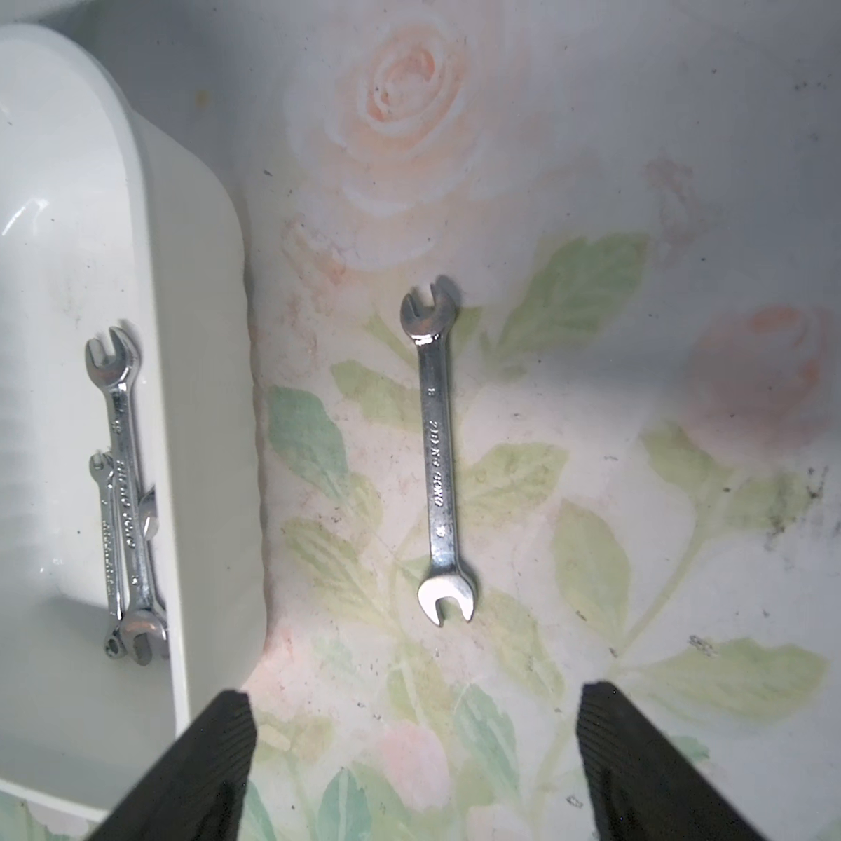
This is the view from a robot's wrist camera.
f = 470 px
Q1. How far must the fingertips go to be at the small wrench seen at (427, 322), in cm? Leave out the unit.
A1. 12.1

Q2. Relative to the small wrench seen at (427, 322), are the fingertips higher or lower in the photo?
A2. lower

